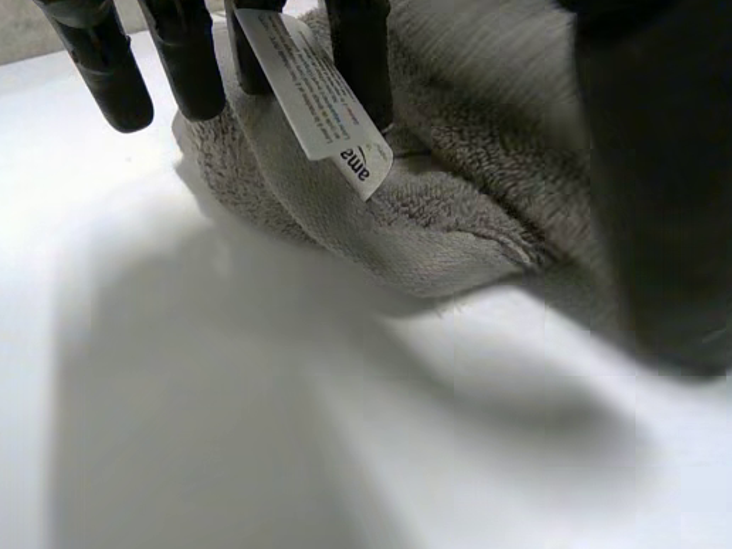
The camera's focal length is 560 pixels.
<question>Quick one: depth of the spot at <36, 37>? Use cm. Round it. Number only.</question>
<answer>54</answer>
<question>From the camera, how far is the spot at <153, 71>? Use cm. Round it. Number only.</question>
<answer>45</answer>
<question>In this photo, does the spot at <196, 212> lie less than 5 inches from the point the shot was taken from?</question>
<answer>No</answer>
